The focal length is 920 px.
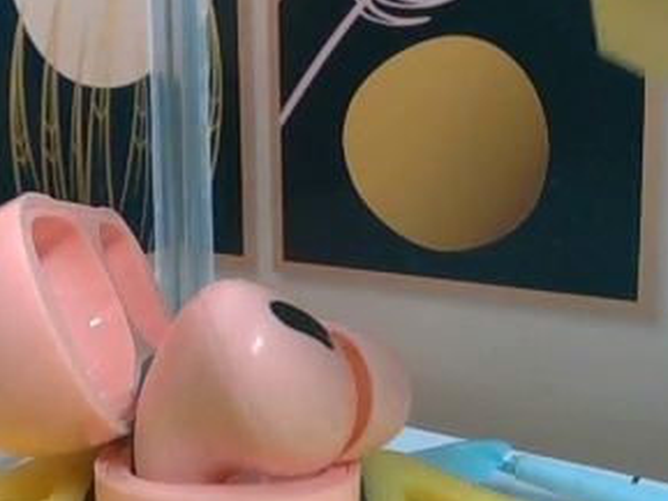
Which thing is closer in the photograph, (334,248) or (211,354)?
(211,354)

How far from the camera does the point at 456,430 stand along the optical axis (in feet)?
2.670

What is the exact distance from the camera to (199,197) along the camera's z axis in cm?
87.7

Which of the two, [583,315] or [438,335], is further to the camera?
[438,335]

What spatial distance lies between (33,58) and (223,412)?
69.8 cm

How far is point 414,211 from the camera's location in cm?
79.9

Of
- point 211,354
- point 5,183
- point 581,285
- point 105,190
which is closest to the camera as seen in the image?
point 211,354

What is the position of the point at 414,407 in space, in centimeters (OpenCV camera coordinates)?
(6.8, 13.6, 82.9)

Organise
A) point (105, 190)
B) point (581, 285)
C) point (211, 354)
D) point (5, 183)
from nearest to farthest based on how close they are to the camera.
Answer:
1. point (211, 354)
2. point (5, 183)
3. point (581, 285)
4. point (105, 190)

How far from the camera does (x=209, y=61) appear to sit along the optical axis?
85.4 centimetres

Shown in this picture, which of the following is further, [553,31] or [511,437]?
[511,437]

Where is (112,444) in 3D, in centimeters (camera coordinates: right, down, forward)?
(-1.8, 1.6, 7.4)

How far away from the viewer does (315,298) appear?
0.856 metres

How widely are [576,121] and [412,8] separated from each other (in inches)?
6.36

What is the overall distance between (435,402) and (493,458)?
163mm

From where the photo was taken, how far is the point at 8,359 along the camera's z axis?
0.065 metres

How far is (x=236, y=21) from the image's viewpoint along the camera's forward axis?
0.834 meters

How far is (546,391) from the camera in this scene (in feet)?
2.543

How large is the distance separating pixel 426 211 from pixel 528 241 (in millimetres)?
87

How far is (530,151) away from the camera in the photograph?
74.7cm

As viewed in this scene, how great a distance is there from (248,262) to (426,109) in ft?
0.756

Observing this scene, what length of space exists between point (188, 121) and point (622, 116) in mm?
383

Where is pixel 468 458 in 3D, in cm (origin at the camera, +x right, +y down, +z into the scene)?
(9.0, 14.2, 66.3)
